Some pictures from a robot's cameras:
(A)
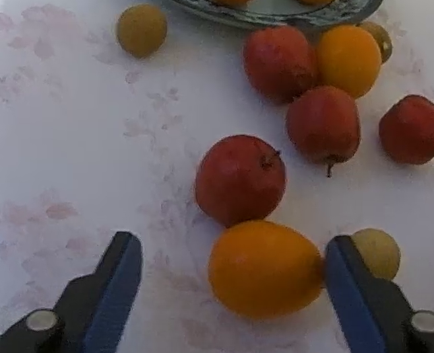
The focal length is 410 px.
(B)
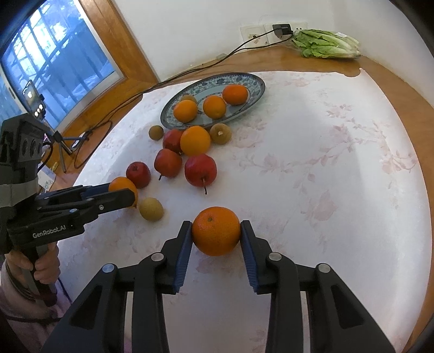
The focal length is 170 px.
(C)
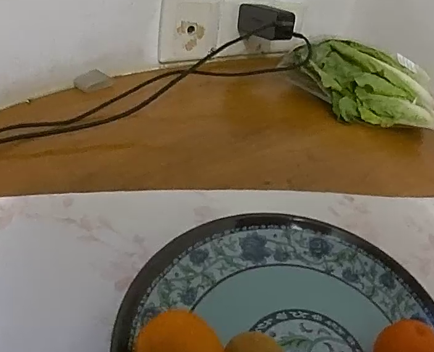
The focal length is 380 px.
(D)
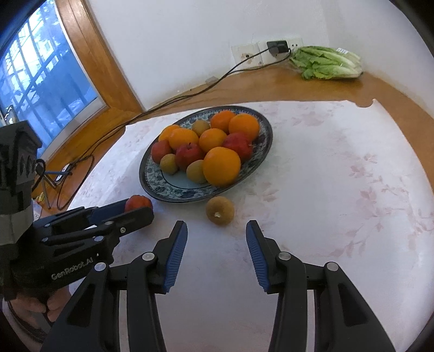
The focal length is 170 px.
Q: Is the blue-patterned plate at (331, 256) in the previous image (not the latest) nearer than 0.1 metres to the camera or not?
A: nope
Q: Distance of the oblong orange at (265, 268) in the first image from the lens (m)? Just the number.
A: 0.116
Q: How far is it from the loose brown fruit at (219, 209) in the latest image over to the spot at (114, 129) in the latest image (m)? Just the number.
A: 0.513
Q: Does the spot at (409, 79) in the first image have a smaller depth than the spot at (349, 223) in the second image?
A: nope
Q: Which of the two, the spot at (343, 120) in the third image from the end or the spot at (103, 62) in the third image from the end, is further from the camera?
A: spot at (103, 62) in the third image from the end
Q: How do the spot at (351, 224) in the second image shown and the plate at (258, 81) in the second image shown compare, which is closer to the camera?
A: spot at (351, 224) in the second image shown
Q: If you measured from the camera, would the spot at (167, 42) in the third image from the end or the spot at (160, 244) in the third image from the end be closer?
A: spot at (160, 244) in the third image from the end
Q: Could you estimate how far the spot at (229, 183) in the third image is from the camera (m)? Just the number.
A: 0.281
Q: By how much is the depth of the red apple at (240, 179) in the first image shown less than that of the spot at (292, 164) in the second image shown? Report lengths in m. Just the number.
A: 0.021
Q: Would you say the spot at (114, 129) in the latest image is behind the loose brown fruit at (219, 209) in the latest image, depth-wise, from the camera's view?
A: yep
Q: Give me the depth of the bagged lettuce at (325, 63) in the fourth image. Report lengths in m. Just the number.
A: 0.265
